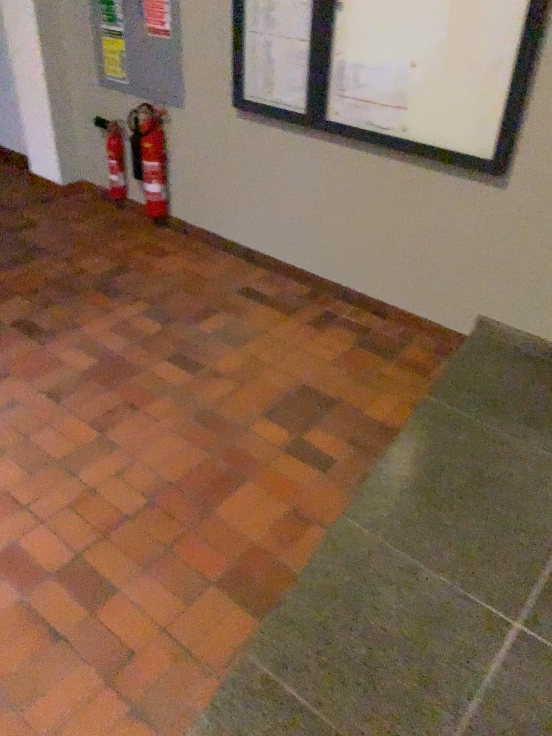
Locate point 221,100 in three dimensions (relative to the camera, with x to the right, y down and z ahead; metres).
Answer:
(-0.30, -1.45, 3.43)

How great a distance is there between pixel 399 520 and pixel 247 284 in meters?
1.87

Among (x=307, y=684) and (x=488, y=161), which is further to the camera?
(x=488, y=161)

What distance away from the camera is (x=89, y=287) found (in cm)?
340

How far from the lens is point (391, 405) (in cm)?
264

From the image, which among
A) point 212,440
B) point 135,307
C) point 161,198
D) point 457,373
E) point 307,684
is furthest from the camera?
point 161,198

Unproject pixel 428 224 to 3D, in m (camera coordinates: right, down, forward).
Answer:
(0.72, -0.64, 2.90)

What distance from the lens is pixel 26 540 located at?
2.03 m

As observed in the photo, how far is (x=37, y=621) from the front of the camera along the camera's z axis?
179cm

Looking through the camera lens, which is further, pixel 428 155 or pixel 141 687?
pixel 428 155

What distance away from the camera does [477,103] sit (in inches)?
98.7

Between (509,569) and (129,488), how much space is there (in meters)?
1.29

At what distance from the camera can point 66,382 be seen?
2.71 metres

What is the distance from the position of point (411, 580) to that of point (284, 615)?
0.38 metres

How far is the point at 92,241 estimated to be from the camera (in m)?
3.87

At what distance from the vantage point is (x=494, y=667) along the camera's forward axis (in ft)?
5.12

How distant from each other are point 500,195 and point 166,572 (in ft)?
6.57

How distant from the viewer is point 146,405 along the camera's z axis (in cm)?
260

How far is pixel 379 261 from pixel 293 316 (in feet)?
1.73

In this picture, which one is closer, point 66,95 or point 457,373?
point 457,373

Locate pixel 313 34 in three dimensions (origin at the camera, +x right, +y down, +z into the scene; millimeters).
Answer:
(180, -1519, 2867)

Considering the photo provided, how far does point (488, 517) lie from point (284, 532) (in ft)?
2.18

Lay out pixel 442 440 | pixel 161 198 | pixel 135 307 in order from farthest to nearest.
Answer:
pixel 161 198, pixel 135 307, pixel 442 440
